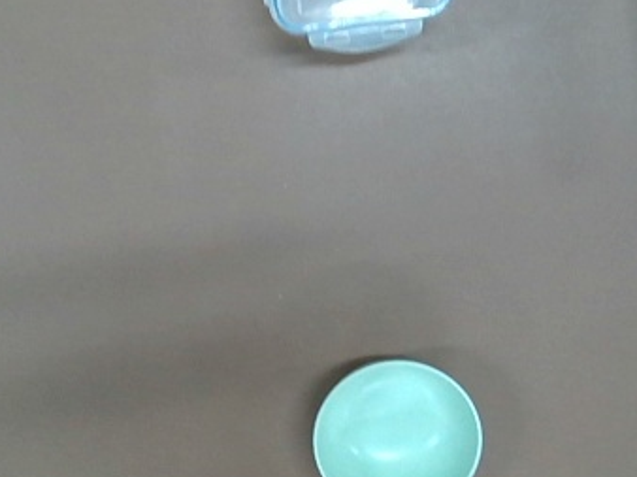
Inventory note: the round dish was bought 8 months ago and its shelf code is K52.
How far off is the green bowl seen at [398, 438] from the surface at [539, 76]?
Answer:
326 millimeters
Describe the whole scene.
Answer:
A plain brownish-grey surface fills most of the view. A round mint-green bowl sits near the bottom, partly cut off by the edge of the photo. At the top, part of a clear container with a bluish tint and a clip-like tab is visible.
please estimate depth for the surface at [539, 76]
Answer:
589 millimeters
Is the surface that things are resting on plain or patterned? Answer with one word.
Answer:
Plain
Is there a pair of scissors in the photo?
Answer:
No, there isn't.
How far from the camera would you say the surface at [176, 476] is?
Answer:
646 millimeters
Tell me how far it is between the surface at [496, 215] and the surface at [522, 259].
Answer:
43 millimeters
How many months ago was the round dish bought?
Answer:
The round dish was bought 8 months ago.
